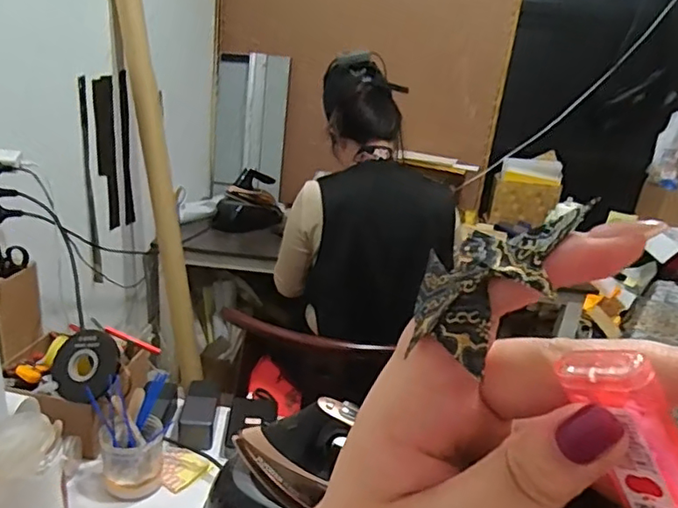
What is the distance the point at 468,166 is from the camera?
6.946ft

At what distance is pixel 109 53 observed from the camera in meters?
1.414

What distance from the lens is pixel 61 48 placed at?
1.238 meters

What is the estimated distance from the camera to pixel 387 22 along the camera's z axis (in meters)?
2.215

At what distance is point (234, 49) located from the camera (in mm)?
2263

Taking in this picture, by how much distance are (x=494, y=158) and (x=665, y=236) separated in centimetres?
66.0

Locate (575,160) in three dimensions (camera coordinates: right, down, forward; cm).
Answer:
(87.3, -33.7, 224.8)

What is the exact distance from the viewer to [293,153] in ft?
7.702

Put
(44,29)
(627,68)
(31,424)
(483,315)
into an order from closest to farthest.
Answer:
(483,315), (31,424), (44,29), (627,68)

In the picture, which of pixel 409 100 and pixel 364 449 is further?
pixel 409 100

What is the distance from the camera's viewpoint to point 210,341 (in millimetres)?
2064

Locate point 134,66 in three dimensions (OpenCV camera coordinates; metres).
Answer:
(-0.517, -0.467, 1.446)

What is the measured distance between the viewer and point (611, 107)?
2203mm

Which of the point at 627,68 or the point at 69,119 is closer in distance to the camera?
the point at 69,119

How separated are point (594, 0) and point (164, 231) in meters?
1.617

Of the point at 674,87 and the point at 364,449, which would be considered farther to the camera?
the point at 674,87

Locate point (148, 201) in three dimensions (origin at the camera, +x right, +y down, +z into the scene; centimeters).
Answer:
(-57.8, -15.5, 170.6)

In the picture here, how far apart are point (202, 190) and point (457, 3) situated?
1169mm

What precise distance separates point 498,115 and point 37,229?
169.6cm

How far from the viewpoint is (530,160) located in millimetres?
2269

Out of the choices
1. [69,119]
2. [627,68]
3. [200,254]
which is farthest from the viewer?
[627,68]

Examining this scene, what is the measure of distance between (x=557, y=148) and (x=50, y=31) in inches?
69.45

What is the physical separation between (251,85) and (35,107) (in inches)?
44.86
